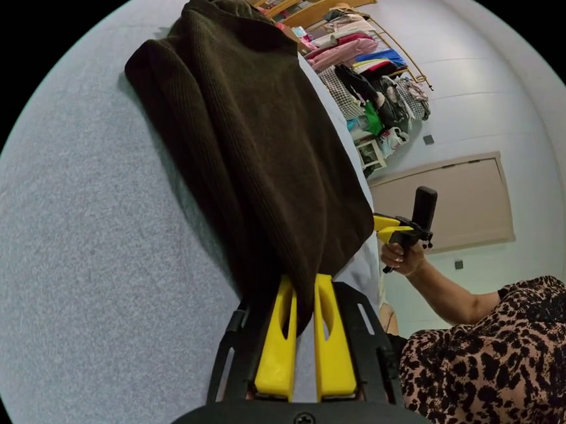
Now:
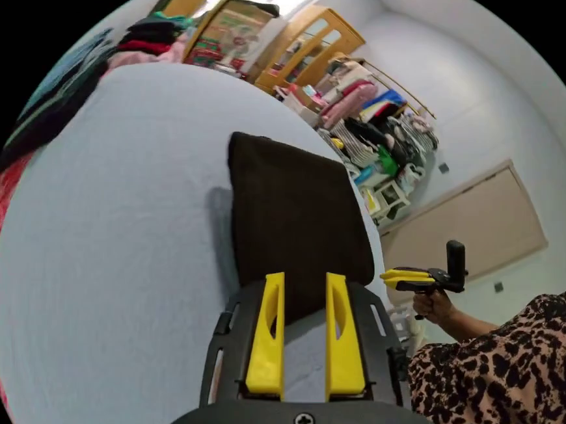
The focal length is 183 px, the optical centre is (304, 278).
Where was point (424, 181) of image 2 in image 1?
[405, 147]
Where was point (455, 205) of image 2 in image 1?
[432, 179]
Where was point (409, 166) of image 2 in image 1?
[394, 129]
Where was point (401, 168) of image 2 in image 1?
[386, 129]
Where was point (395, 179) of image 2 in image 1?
[377, 139]
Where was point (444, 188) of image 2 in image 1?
[424, 159]
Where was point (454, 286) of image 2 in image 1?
moved
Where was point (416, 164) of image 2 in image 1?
[402, 129]
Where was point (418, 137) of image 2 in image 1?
[411, 103]
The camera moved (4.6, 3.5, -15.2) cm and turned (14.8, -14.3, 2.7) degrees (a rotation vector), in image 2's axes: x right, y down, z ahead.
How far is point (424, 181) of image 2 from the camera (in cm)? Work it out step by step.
In image 1: (405, 147)
Lens distortion: too large to triangulate
Depth ≈ 174.0 cm
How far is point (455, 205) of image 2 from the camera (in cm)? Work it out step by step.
In image 1: (432, 179)
Lens distortion: too large to triangulate
Depth ≈ 159.9 cm
